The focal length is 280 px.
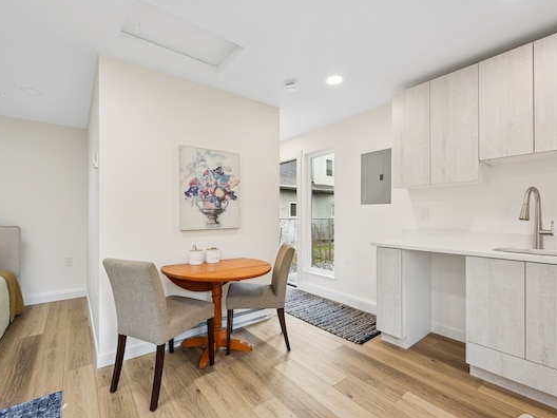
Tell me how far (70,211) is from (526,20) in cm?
514

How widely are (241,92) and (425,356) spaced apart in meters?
2.96

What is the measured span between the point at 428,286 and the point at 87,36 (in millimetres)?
3562

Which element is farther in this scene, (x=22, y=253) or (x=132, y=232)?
(x=22, y=253)

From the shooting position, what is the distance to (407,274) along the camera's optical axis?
2.49 metres

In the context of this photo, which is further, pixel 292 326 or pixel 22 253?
pixel 22 253

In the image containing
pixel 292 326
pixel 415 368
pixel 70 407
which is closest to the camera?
pixel 70 407

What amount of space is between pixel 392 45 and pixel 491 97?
85 centimetres

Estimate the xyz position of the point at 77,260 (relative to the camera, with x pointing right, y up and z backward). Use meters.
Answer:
(-2.87, -0.73, -3.91)

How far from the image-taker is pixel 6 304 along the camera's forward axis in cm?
281

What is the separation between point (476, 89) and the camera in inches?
86.9

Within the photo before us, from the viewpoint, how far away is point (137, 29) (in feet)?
6.41

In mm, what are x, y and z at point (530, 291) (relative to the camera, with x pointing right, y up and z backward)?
(1600, -528, -1773)

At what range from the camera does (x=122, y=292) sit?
180 centimetres

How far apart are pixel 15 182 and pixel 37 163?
13.6 inches

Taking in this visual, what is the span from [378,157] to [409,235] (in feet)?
3.23

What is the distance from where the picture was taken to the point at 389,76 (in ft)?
8.36

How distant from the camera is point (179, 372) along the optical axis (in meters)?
2.07

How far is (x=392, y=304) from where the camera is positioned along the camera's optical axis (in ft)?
8.13

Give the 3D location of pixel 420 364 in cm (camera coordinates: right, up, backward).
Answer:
(113, -124, -219)

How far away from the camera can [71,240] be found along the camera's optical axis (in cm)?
389

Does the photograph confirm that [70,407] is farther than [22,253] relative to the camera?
No

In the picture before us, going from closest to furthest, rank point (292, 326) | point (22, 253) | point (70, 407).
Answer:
point (70, 407)
point (292, 326)
point (22, 253)
